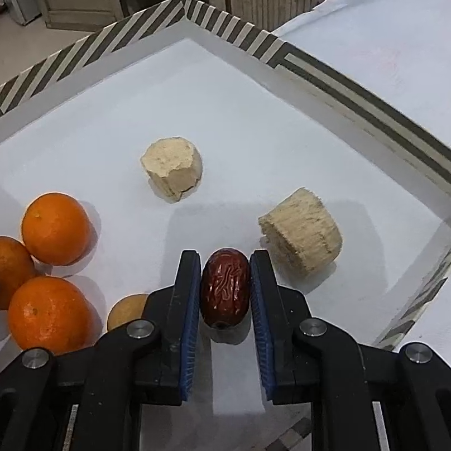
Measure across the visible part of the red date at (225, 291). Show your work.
Real size ≈ 2.8 cm
Edge pixels: (224, 329), (227, 248)
Apparent size = √((227 − 224)² + (329 − 248)²) = 81 px
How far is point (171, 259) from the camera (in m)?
0.141
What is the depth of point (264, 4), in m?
0.913
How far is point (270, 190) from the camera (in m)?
0.157
